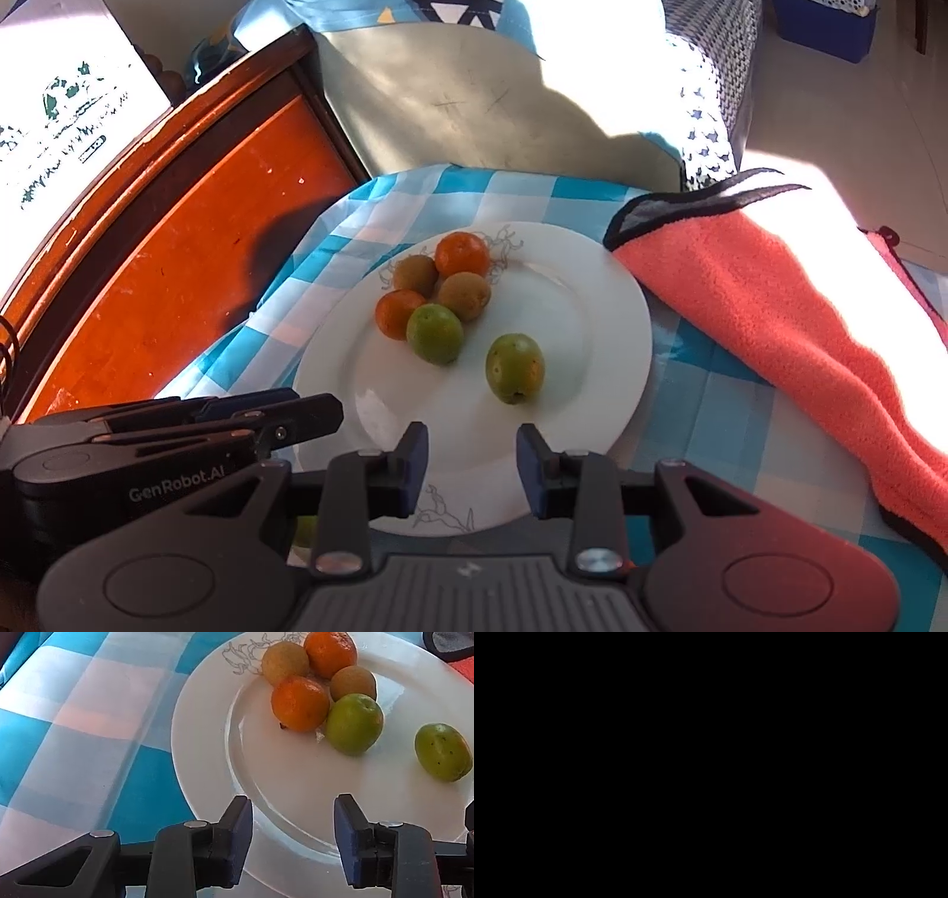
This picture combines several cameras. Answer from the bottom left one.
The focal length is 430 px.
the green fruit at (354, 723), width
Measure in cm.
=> Probably around 3cm.
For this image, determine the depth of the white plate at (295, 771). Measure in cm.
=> I'd say 22cm.
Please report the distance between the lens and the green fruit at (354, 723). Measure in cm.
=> Around 22cm.
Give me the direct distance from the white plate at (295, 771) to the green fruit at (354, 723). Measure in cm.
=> About 4cm apart.
